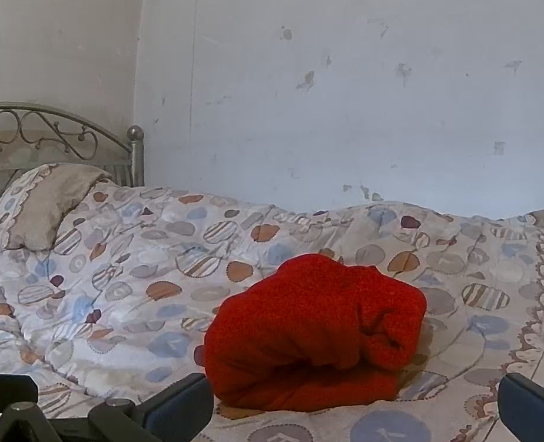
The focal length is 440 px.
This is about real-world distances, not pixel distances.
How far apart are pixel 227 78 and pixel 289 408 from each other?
1.81 meters

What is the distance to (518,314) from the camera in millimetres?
557

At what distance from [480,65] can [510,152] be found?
36.2 cm

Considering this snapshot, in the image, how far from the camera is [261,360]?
1.287ft

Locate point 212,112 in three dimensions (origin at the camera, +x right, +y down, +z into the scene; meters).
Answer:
(-0.292, -0.510, 2.031)

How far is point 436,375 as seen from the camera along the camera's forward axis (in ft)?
1.37

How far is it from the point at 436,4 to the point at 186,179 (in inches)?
54.23

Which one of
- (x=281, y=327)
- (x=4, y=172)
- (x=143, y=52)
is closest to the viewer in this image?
(x=281, y=327)

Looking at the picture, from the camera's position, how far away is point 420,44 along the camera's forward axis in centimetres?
158.8

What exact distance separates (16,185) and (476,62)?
1.65 metres

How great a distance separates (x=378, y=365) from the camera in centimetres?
39.3

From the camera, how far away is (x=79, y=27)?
5.948ft

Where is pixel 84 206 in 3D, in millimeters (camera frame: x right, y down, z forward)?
(-518, -49, 1134)

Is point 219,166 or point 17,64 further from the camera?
point 219,166

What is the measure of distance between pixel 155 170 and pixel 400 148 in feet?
4.03

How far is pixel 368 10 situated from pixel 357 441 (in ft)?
5.72

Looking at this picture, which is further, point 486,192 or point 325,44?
point 325,44

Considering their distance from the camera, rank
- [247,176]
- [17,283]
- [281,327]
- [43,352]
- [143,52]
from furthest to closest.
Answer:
1. [143,52]
2. [247,176]
3. [17,283]
4. [43,352]
5. [281,327]

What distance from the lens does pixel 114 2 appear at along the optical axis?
200.0 centimetres

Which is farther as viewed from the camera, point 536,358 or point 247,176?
point 247,176

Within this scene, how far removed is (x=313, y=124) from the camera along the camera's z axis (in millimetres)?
1816

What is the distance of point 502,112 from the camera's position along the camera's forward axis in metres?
1.47

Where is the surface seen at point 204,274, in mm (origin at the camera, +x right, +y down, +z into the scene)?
(-125, 96, 801)
